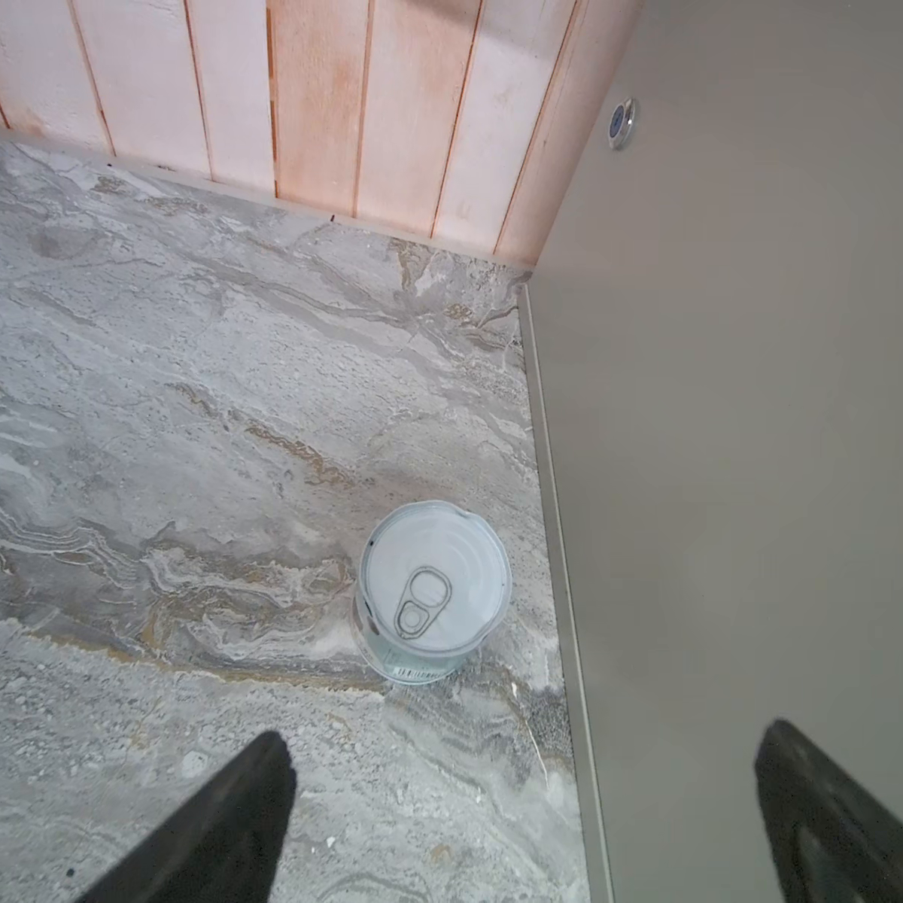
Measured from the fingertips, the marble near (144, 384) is 32.8 cm away.
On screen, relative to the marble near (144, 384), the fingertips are lower.
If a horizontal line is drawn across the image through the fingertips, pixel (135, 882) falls below it.
